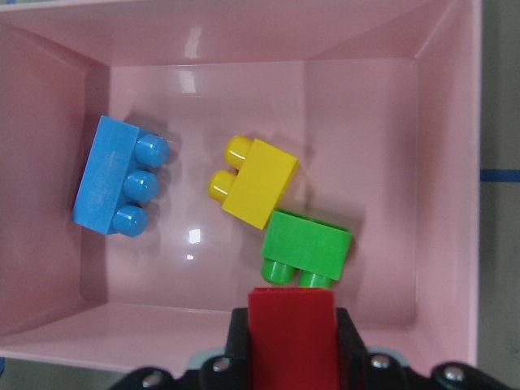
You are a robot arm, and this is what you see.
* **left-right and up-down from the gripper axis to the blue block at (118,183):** left by 0.132 m, up by 0.052 m
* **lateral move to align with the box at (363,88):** right by 0.072 m
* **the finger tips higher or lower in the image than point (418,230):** lower
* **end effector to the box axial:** 0.169 m
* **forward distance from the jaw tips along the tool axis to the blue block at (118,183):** 0.158 m
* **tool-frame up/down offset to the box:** up by 0.130 m
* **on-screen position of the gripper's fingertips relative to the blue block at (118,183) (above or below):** below
